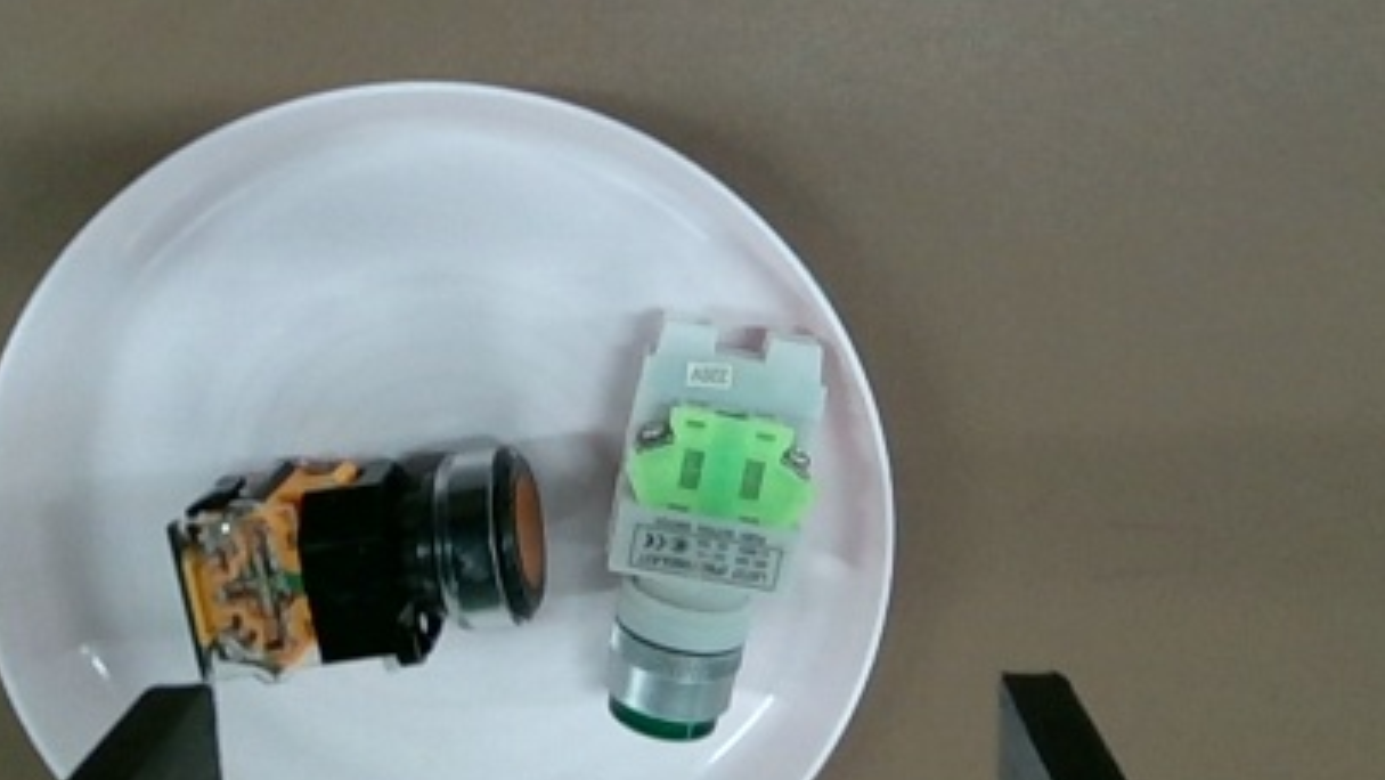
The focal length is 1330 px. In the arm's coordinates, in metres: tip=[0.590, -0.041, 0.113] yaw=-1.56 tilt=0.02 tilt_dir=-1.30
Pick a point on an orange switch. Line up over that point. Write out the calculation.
Orange switch: pixel (350, 562)
Where the gripper would land: (624, 480)
Error right in the picture ≈ -0.052 m
Error up in the picture ≈ -0.013 m
Picture right, in the arm's axes = (cos(yaw), sin(yaw)) = (cos(-1.56), sin(-1.56)) = (0.011, -1.000)
Picture up, in the arm's axes = (-sin(yaw), cos(yaw)) = (1.000, 0.011)
Move = error right × picture right + error up × picture up = -0.052 × (0.011, -1.000) + (-0.013) × (1.000, 0.011) = (-0.014, 0.052) m
Target = tip + move = (0.590, -0.041) + (-0.014, 0.052) = (0.576, 0.011) m
Length of the move = √((-0.014)² + 0.052²) = 0.054 m
Already lined up (within 0.02 m)? 0.054 ≥ 0.02, so no
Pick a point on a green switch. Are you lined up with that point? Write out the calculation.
Green switch: pixel (713, 518)
Where the gripper would land: (624, 480)
Error right in the picture ≈ 0.017 m
Error up in the picture ≈ -0.007 m
Picture right, in the arm's axes = (cos(yaw), sin(yaw)) = (cos(-1.56), sin(-1.56)) = (0.011, -1.000)
Picture up, in the arm's axes = (-sin(yaw), cos(yaw)) = (1.000, 0.011)
Move = error right × picture right + error up × picture up = 0.017 × (0.011, -1.000) + (-0.007) × (1.000, 0.011) = (-0.007, -0.017) m
Target = tip + move = (0.590, -0.041) + (-0.007, -0.017) = (0.583, -0.058) m
Length of the move = √((-0.007)² + (-0.017)²) = 0.018 m
Lined up (within 0.02 m)? 0.018 < 0.02, so yes
